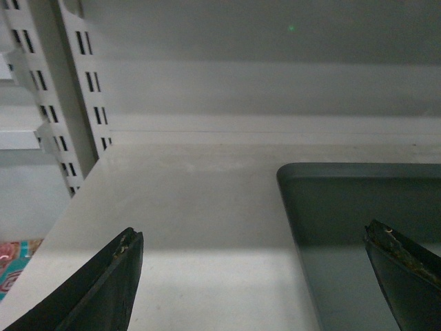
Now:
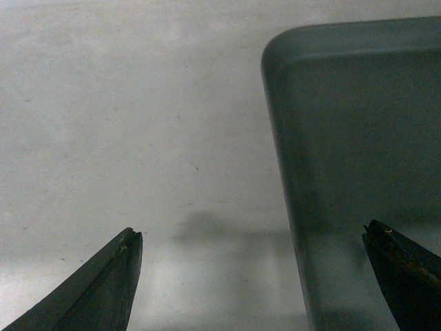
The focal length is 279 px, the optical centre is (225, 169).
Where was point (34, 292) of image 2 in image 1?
[174, 261]
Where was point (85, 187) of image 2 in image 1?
[192, 223]
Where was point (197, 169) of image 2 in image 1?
[246, 219]
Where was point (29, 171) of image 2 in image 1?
[163, 215]
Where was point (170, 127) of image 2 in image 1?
[231, 202]
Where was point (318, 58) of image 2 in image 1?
[303, 177]
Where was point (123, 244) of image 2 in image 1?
on the gripper
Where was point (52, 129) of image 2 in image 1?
[171, 199]
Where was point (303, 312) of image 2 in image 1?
[297, 273]
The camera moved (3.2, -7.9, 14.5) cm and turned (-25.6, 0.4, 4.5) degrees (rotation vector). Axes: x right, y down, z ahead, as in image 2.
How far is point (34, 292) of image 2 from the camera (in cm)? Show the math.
Same point in image 1: (174, 261)
Lens distortion: small
Corrected for the turn = (174, 261) rotated by (25.6, -0.4, -4.5) degrees = (177, 137)
Disparity in y = 137 - 292 = -155 px
Pixels from centre = 137 - 169 = -32 px
Depth = (focal length × move down - pixels from centre × move ahead) / disparity = (279 × (-7.9) - (-32) × 14.5) / (-155) = (-2204.1 - (-464)) / (-155) = -1740.1 / (-155) = 11.2 cm
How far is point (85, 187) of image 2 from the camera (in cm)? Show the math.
Same point in image 1: (192, 223)
Lens distortion: small
Corrected for the turn = (192, 223) rotated by (25.6, -0.4, -4.5) degrees = (189, 99)
Disparity in x = 189 - 85 = 104 px
Pixels from centre = 189 - 225 = -36 px
Depth = (focal length × move right - pixels from centre × move ahead) / disparity = (279 × 3.2 - (-36) × 14.5) / 104 = (892.8 - (-522)) / 104 = 1414.8 / 104 = 13.6 cm
